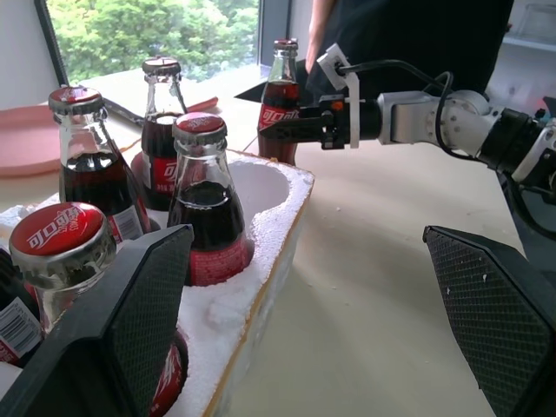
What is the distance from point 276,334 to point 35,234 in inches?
8.30

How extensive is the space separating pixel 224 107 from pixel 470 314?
25.59 inches

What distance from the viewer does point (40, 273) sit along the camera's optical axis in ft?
0.331

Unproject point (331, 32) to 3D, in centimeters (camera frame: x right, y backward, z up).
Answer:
(13.2, -83.4, 44.0)

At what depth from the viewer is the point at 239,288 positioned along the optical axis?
0.647 ft

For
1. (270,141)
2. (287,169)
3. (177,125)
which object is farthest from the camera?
(270,141)

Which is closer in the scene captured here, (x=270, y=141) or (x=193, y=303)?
(x=193, y=303)

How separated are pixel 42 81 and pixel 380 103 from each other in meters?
0.793

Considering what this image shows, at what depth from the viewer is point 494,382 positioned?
0.227 feet

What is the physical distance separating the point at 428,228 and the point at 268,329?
21.2 cm

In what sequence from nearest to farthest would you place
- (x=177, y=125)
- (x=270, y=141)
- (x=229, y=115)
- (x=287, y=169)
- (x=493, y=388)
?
1. (x=493, y=388)
2. (x=177, y=125)
3. (x=287, y=169)
4. (x=270, y=141)
5. (x=229, y=115)

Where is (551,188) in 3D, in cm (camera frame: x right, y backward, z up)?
(25.7, -31.7, 2.1)

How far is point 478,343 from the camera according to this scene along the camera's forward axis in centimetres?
7.6

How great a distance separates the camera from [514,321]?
0.064 meters

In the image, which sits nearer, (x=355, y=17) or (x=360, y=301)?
(x=360, y=301)

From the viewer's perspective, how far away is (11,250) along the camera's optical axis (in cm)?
10.1

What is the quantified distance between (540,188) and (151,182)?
0.361 m

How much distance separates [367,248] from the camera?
14.67 inches

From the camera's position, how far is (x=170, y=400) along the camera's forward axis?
0.143 m

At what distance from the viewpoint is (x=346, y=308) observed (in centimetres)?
30.7

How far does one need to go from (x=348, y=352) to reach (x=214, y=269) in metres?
0.140

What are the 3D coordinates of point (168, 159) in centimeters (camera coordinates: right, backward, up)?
(-8.9, -27.8, 4.2)

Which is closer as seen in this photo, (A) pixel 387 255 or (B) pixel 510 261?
(B) pixel 510 261
